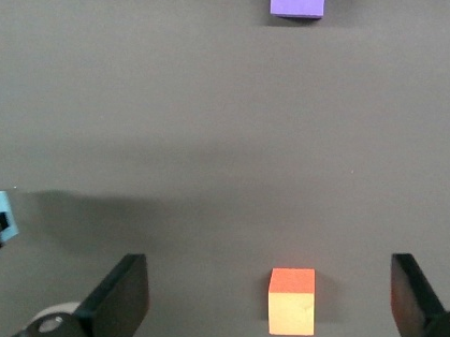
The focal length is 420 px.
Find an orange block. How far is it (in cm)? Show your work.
Location: (291, 286)
Endpoints: (269, 302), (314, 302)
Size in the image = 314 - 269 = 45 px
Physical size ≈ 6.0 cm
Distance from the camera = focal length * physical size / size in the image = 420 * 6.0 / 45 = 56.0 cm
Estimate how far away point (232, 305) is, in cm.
61.6
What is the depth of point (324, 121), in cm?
56.0
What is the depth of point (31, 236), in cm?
61.6
